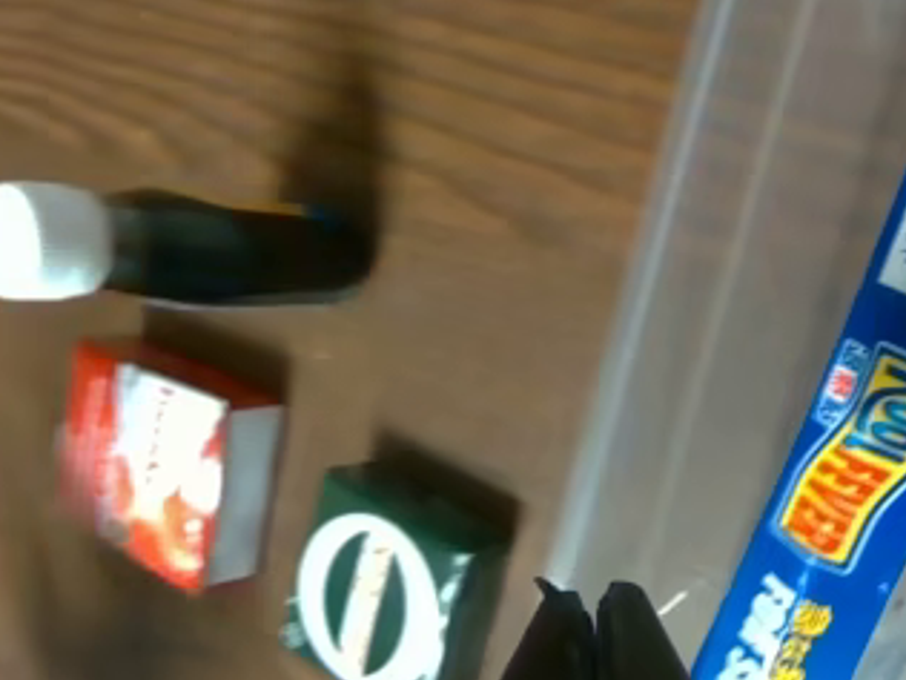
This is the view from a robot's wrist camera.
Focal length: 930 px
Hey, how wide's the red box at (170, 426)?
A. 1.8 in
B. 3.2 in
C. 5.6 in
B. 3.2 in
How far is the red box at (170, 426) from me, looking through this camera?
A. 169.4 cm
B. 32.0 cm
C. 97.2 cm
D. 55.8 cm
B. 32.0 cm
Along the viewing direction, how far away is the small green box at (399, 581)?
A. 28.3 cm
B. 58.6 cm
A. 28.3 cm
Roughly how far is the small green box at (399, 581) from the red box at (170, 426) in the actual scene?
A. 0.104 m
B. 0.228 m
A. 0.104 m
